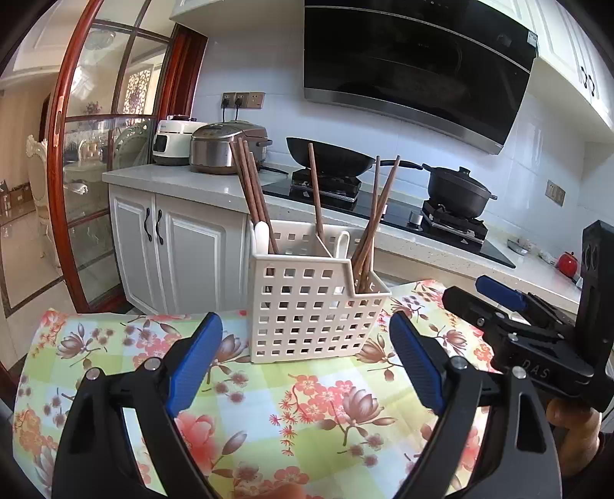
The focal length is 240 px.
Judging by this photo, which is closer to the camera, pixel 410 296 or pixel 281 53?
pixel 410 296

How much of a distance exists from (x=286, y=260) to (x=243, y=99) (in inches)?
46.61

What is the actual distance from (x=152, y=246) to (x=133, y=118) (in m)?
0.79

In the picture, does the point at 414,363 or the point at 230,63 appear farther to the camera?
the point at 230,63

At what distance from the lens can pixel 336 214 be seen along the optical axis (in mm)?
547

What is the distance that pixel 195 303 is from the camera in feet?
2.61

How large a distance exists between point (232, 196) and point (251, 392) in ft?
1.54

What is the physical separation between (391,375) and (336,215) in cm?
37.3

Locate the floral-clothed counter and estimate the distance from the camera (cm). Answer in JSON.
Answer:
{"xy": [268, 402], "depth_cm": 20.5}

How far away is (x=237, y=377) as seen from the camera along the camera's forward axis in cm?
22.6

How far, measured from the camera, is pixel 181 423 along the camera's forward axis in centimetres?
15.7

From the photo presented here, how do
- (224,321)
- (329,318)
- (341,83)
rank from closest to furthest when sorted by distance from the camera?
1. (329,318)
2. (224,321)
3. (341,83)

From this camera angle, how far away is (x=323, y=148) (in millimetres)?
630

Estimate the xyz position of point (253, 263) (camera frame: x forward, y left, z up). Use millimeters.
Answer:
(187, 43, -9)

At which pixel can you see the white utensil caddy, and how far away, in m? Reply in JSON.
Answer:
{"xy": [313, 303], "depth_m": 0.219}

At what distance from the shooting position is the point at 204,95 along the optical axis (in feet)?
3.44

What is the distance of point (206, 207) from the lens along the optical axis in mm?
617

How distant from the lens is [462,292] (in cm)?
13.8

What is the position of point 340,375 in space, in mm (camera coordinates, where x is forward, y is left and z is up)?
(253, -42, -147)
